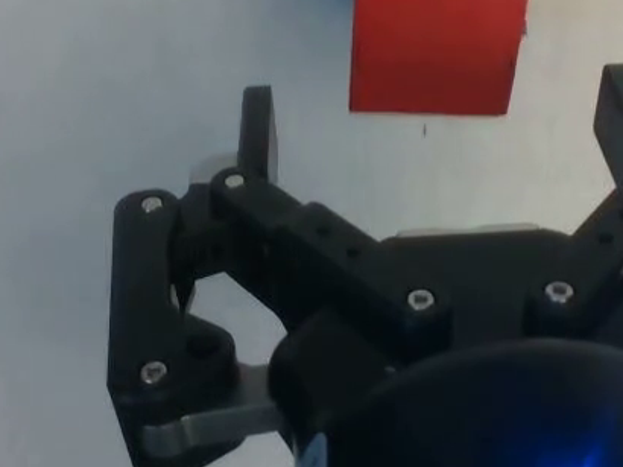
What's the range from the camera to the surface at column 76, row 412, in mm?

545 millimeters.

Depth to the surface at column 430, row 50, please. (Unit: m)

0.254 meters.

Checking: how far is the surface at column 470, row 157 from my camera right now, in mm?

414 millimeters.

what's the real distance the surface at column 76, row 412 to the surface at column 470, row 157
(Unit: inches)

11.1 inches.

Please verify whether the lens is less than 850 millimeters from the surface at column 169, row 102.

Yes.

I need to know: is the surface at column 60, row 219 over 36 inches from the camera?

No.

